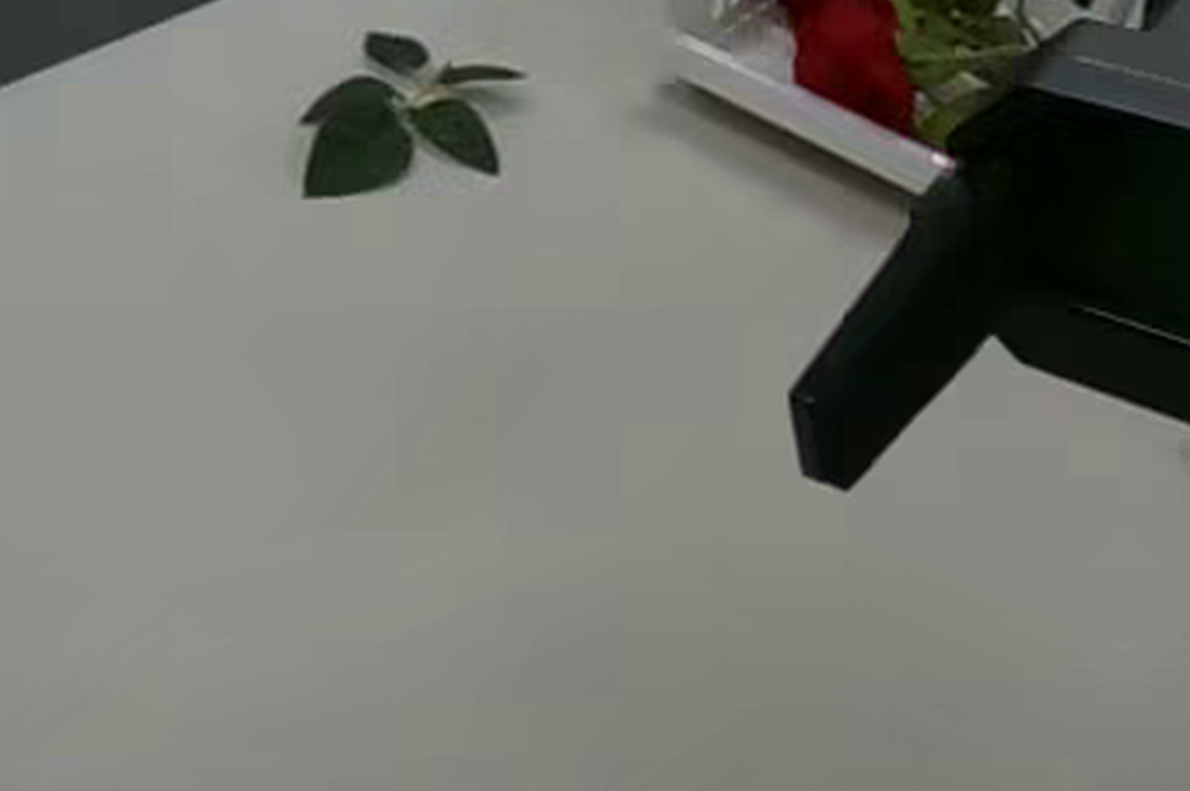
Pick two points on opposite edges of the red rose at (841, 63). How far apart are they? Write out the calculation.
Real span ≈ 6.0 cm
Endpoints: (796, 63), (901, 63)
Span in pixels = 901 − 796 = 105 px
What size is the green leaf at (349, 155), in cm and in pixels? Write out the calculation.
Real span ≈ 5.2 cm
Endpoints: (308, 162), (411, 145)
Span in pixels = √((411 − 308)² + (162 − 145)²) = 104 px
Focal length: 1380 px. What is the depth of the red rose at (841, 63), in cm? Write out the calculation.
Distance = focal length × real span ÷ span in pixels = 1380 × 6.0 ÷ 105 = 78.9 cm
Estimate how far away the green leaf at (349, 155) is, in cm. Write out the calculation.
Distance = focal length × real span ÷ span in pixels = 1380 × 5.2 ÷ 104 = 69.0 cm
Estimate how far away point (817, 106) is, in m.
0.745
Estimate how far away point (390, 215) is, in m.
0.632
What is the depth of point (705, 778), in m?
0.467
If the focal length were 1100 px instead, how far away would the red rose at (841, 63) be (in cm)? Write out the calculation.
Distance = focal length × real span ÷ span in pixels = 1100 × 6.0 ÷ 105 = 62.9 cm
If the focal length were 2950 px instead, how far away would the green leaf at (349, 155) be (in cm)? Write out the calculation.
Distance = focal length × real span ÷ span in pixels = 2950 × 5.2 ÷ 104 = 147.5 cm
